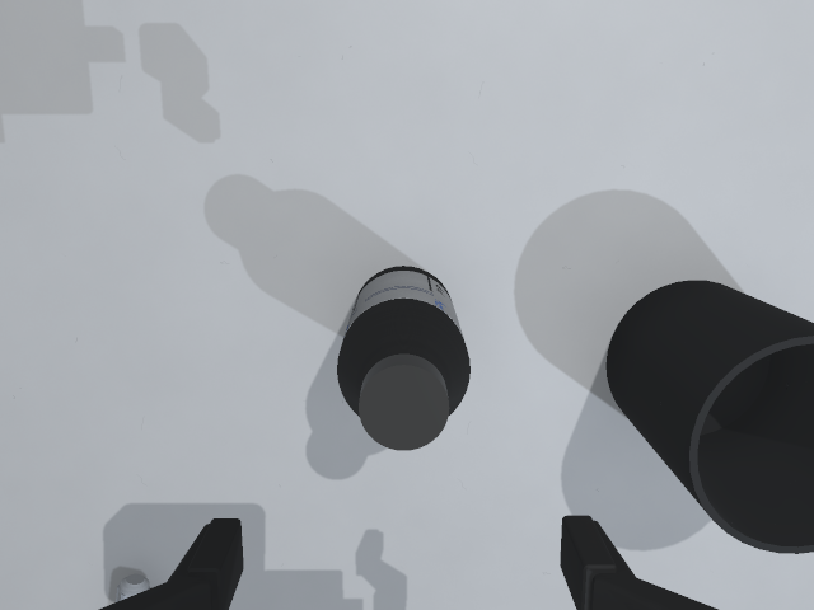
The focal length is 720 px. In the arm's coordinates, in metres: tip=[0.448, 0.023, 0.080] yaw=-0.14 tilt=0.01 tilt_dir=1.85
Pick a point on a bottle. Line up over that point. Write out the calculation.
Bottle: pixel (403, 359)
Where the gripper would land: (402, 411)
Error right in the image ≈ 0.000 m
Error up in the image ≈ 0.016 m
Image right, in the arm's axes = (cos(yaw), sin(yaw)) = (cos(-0.14), sin(-0.14)) = (0.990, -0.140)
Image up, in the arm's axes = (-sin(yaw), cos(yaw)) = (0.140, 0.990)
Move = error right × image right + error up × image up = 0.000 × (0.990, -0.140) + 0.016 × (0.140, 0.990) = (0.002, 0.016) m
New position = tip + move = (0.448, 0.023) + (0.002, 0.016) = (0.450, 0.039) m
Length of the move = √(0.002² + 0.016²) = 0.016 m
Lined up already (within 0.02 m)? 0.016 < 0.02, so yes
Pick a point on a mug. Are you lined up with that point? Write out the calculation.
Mug: pixel (748, 420)
Where the gripper would land: (402, 411)
Error right in the image ≈ 0.178 m
Error up in the image ≈ -0.053 m
Image right, in the arm's axes = (cos(yaw), sin(yaw)) = (cos(-0.14), sin(-0.14)) = (0.990, -0.140)
Image up, in the arm's axes = (-sin(yaw), cos(yaw)) = (0.140, 0.990)
Move = error right × image right + error up × image up = 0.178 × (0.990, -0.140) + (-0.053) × (0.140, 0.990) = (0.169, -0.077) m
New position = tip + move = (0.448, 0.023) + (0.169, -0.077) = (0.617, -0.054) m
Length of the move = √(0.169² + (-0.077)²) = 0.186 m
Lined up (within 0.02 m)? 0.186 ≥ 0.02, so no
